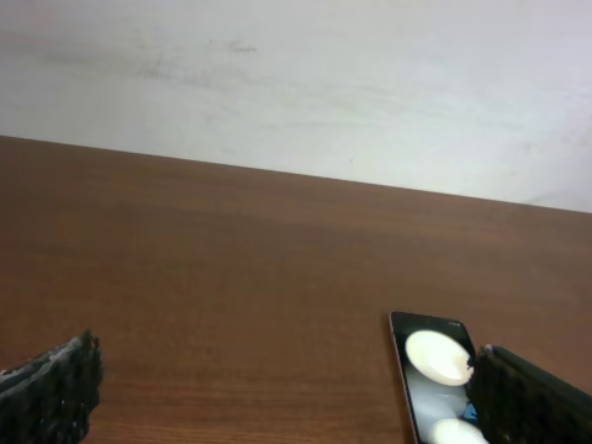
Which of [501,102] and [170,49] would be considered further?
[501,102]

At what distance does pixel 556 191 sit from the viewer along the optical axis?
0.666 meters

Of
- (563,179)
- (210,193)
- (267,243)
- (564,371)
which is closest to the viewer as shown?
(564,371)

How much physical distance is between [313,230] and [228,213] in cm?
10.6

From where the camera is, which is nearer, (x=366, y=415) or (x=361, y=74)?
(x=366, y=415)

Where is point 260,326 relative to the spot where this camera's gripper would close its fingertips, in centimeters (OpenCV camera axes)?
(-2.8, 5.4, 24.2)

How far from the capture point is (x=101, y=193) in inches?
19.10

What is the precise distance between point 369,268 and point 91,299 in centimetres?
27.3

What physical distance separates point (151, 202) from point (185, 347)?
0.232 meters

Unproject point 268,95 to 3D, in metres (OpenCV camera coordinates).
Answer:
(-0.040, -0.180, 0.571)

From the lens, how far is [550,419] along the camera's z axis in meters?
0.072

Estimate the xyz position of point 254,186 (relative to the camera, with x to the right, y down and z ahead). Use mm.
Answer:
(-59, -50, 567)

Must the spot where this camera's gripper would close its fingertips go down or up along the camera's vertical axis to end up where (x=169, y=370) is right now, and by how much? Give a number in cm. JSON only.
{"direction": "down", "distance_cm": 7.3}

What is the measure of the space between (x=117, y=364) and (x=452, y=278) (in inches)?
13.63

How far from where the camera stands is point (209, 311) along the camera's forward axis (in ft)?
1.127

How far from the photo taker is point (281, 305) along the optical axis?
36.5cm

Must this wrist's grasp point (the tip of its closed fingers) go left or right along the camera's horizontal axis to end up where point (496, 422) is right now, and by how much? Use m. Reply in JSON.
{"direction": "right", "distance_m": 0.048}

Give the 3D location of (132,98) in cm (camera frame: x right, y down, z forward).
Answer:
(-23.1, -17.5, 56.4)

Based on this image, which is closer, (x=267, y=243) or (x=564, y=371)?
(x=564, y=371)

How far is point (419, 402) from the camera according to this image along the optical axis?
291 millimetres

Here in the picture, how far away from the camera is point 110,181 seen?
51.0 centimetres

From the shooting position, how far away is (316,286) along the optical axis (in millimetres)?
396

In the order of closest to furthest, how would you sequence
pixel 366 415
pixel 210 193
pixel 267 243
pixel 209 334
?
pixel 366 415, pixel 209 334, pixel 267 243, pixel 210 193

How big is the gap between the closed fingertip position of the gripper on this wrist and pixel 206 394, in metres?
0.207

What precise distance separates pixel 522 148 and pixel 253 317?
1.709 ft

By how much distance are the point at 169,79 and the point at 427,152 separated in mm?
396

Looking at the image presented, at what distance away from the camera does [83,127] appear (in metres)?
0.579
